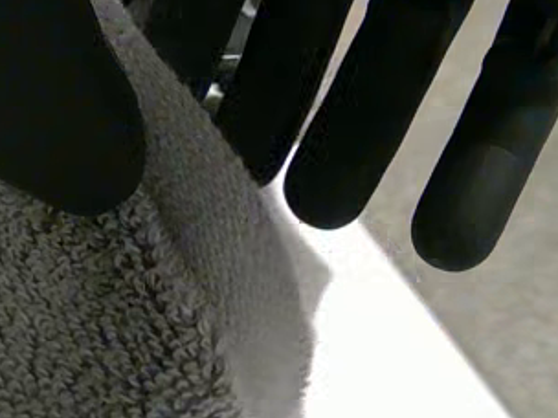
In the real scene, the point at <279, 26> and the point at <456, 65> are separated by 68.3 cm, point to point.
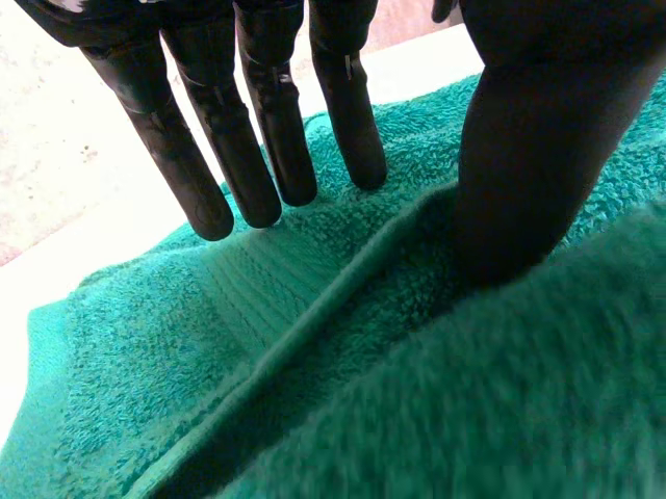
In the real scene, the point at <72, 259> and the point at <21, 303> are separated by 6.5 cm, point to point.
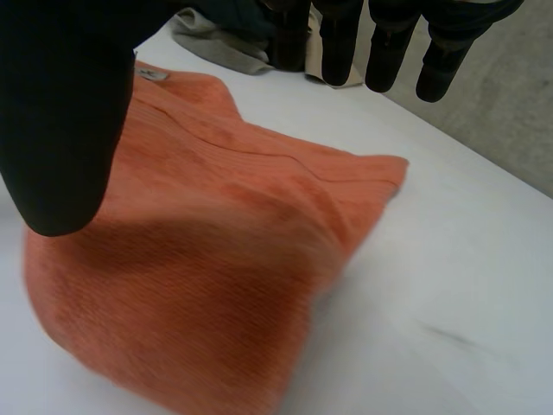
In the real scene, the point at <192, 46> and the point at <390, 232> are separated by 43.8 cm, point to point.
